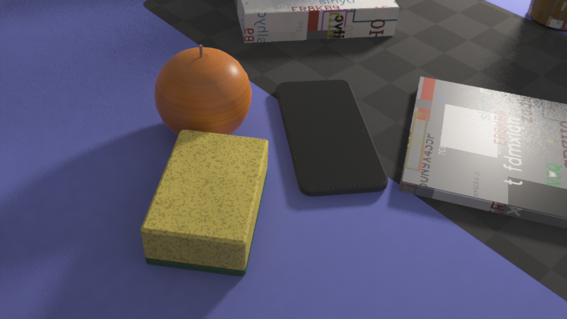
The depth of the sponge at x=207, y=204 is 40.1 cm.
Measured from the camera, the farther of pixel x=113, y=286 and the phone at x=329, y=139 is the phone at x=329, y=139.
The range offset of pixel x=59, y=0 beyond pixel x=353, y=142 is 17.5 cm.
Between the phone at x=329, y=139 and the sponge at x=207, y=204, the distance is 14.3 cm.
Pixel x=192, y=181 appears at a camera distance of 41.6 cm.
